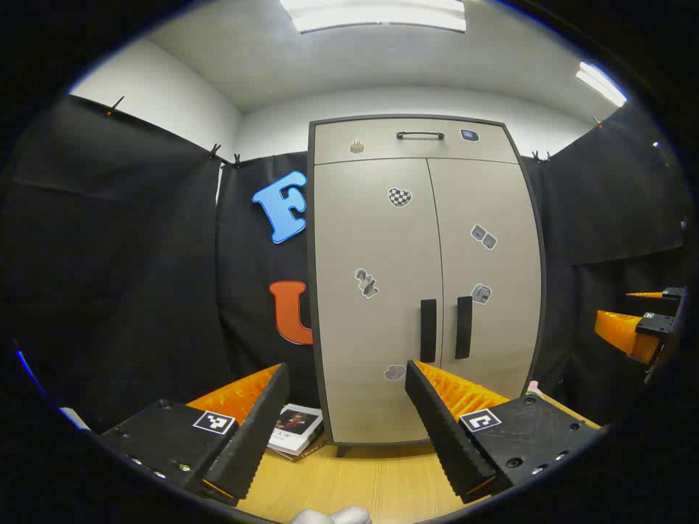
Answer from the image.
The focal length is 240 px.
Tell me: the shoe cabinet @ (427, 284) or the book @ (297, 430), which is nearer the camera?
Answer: shoe cabinet
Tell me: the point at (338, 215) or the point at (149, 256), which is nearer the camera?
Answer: point at (338, 215)
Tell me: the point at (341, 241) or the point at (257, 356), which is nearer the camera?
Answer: point at (341, 241)
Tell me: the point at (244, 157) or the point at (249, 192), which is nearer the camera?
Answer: point at (249, 192)
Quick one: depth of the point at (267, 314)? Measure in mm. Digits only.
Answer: 979
